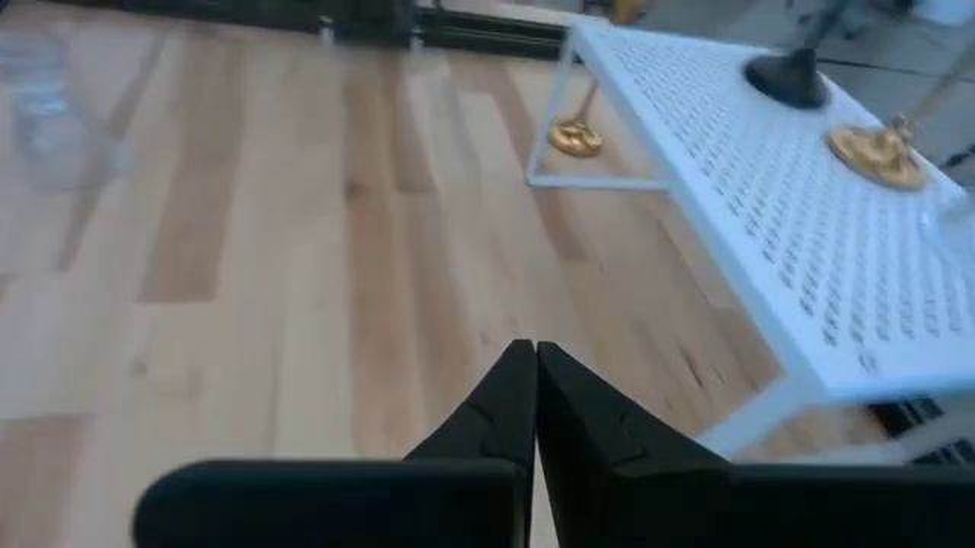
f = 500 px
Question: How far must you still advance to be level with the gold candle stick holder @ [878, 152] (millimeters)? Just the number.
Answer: 231

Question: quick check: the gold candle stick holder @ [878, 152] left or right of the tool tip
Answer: right

